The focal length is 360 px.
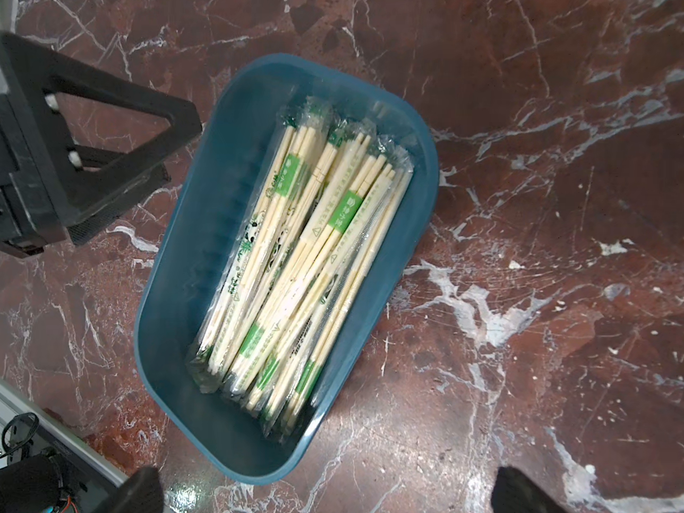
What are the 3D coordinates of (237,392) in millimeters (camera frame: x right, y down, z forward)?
(-86, 103, 282)

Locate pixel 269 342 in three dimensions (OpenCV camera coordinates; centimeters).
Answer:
(-5.7, 6.3, 27.3)

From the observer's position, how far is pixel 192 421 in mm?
248

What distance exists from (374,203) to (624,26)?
0.546 ft

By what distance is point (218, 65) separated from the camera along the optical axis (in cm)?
33.4

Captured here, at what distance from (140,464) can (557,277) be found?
16.07 inches

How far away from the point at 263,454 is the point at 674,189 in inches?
11.54

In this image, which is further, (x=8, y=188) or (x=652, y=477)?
(x=652, y=477)

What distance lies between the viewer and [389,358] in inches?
10.13

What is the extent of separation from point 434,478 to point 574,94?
0.799ft

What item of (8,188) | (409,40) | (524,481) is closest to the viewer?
(524,481)

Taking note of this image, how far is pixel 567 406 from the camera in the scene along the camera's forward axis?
0.215 metres

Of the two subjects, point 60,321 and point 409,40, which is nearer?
point 409,40

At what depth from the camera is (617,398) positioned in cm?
20.6

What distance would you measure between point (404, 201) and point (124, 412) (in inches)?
13.86

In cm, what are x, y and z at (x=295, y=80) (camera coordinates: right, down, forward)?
(-3.1, -10.3, 23.2)

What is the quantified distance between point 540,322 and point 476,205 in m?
0.078

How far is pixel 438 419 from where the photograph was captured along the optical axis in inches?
9.53

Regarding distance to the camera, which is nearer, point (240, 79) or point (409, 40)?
point (240, 79)

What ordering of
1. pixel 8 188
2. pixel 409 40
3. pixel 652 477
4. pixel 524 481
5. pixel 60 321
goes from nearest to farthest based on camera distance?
pixel 524 481 → pixel 8 188 → pixel 652 477 → pixel 409 40 → pixel 60 321

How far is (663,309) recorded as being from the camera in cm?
20.1

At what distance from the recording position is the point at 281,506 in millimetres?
285

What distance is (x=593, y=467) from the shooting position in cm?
20.8
